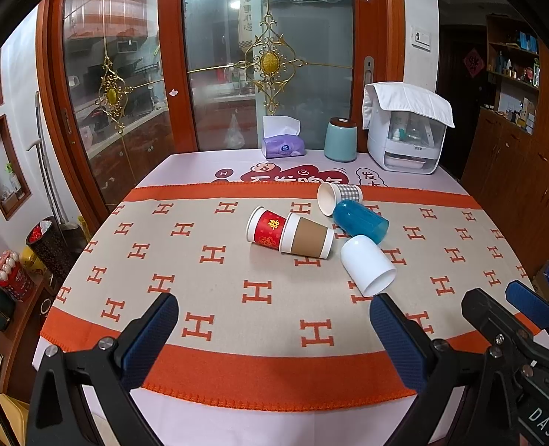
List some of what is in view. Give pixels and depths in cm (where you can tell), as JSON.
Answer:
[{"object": "blue cup", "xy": [360, 221], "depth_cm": 40.3}, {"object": "red paper cup", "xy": [267, 227], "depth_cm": 38.8}, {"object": "white cup", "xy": [367, 270], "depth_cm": 31.7}, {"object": "towel", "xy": [409, 99], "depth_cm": 52.0}, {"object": "dark bin", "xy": [48, 245]}, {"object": "purple tissue box", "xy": [283, 143], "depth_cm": 72.7}]

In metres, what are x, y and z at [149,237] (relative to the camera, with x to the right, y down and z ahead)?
(-0.275, 0.031, 0.452)

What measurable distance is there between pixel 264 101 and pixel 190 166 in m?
0.351

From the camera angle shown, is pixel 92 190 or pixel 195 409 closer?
pixel 195 409

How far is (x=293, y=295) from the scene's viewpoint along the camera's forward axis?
0.345m

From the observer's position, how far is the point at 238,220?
492 mm

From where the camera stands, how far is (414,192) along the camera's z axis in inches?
22.88

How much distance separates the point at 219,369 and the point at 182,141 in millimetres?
820

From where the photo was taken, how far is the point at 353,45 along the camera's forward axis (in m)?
0.585

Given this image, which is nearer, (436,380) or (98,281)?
(436,380)

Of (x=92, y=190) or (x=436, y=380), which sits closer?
(x=436, y=380)

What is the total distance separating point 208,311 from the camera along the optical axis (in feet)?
1.052

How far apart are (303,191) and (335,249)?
0.210m

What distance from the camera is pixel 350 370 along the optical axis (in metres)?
0.244

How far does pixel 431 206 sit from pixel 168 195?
0.734 meters

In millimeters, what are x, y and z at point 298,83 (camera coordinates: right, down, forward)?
(87, -495, 697)

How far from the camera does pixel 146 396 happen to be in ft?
0.669

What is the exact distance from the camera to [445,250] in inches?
15.76
